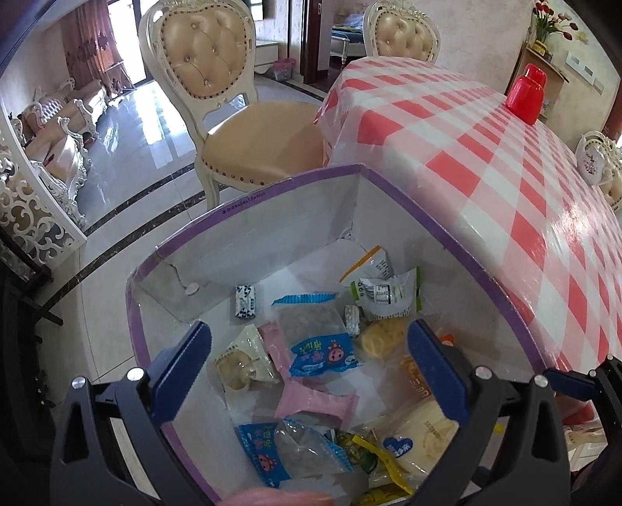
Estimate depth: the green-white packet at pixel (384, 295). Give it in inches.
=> 8.4
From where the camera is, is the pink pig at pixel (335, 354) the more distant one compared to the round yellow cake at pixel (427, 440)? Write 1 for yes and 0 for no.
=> 1
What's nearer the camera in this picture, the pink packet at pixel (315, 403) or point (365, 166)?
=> pink packet at pixel (315, 403)
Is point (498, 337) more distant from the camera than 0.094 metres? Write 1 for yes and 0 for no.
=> 1
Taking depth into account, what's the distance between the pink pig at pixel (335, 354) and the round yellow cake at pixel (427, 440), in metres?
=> 0.114
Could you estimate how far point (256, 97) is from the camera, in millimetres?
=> 889
